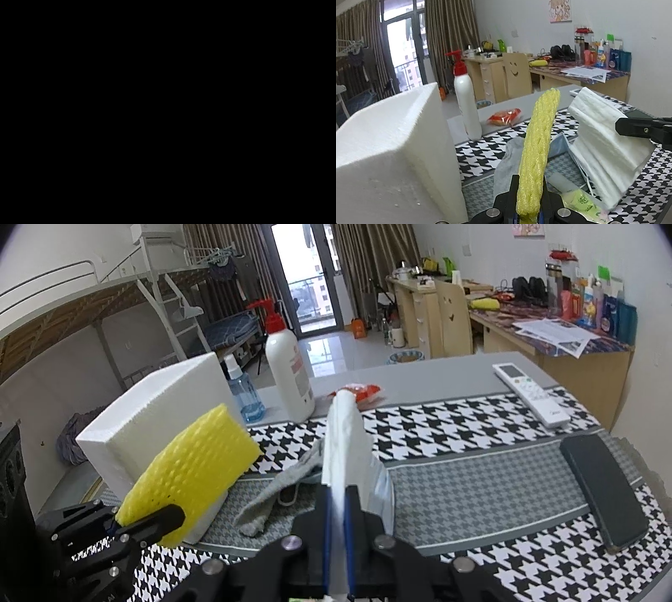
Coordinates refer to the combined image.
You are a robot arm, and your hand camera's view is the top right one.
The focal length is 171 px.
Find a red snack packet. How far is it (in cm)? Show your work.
Position in the image: (505, 115)
Opposite edges: (488, 121), (518, 115)
Size in the image = √((518 − 488)² + (121 − 115)²) = 31 px
Actual size ≈ 8.2 cm
Distance from the camera = focal length × actual size / size in the image = 171 × 8.2 / 31 = 45.2 cm
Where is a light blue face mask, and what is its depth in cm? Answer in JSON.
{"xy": [559, 144], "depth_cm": 31.5}
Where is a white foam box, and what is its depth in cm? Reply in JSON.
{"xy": [387, 159], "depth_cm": 9.1}
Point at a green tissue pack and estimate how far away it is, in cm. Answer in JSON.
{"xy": [581, 205], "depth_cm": 18.8}
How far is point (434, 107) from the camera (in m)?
0.19
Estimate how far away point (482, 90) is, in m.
2.58
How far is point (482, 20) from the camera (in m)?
2.82
